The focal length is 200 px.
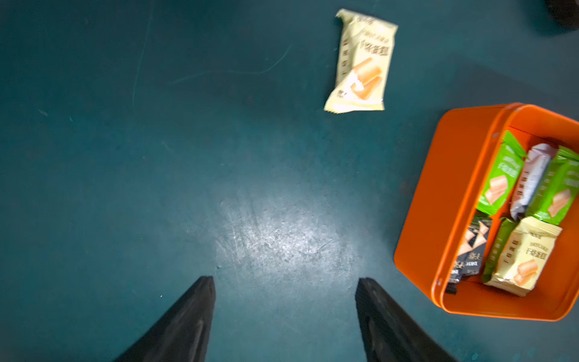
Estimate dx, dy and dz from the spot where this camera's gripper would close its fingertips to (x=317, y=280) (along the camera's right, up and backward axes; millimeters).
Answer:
(34, -57, -129)

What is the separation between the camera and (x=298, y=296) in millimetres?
225

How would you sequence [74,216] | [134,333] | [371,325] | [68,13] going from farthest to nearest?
[134,333] → [74,216] → [68,13] → [371,325]

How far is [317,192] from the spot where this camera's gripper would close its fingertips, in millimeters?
119

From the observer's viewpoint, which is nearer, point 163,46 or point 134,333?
point 163,46

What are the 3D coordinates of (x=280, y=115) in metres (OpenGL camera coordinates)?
(-0.006, 0.051, -0.185)

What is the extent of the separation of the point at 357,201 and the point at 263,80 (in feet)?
0.477

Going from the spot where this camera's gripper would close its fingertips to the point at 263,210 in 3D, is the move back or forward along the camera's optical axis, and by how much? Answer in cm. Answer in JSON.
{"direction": "forward", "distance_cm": 10.4}

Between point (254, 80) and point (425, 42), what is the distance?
167 millimetres

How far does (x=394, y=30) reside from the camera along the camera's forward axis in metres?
0.177

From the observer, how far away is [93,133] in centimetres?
16.4

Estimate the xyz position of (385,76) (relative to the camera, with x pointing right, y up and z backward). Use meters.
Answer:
(0.086, 0.081, -0.176)

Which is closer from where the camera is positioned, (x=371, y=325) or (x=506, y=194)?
(x=371, y=325)

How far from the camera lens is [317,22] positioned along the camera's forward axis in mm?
175

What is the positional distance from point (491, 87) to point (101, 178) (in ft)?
1.266

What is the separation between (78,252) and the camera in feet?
0.588

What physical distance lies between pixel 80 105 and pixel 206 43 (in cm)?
10.9

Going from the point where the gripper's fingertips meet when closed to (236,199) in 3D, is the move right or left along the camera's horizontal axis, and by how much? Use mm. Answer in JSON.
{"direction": "left", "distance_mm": 48}

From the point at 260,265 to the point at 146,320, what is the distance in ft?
0.403

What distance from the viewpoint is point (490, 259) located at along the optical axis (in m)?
0.252

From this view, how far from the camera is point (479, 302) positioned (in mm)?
216

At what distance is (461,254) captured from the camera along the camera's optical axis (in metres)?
0.208

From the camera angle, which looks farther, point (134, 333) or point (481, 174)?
point (134, 333)

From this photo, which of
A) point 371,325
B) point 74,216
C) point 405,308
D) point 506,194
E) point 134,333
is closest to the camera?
point 371,325

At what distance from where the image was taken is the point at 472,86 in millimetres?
210

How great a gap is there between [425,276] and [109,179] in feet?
0.976

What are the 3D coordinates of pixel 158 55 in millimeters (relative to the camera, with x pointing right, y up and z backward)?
(-102, 90, -161)
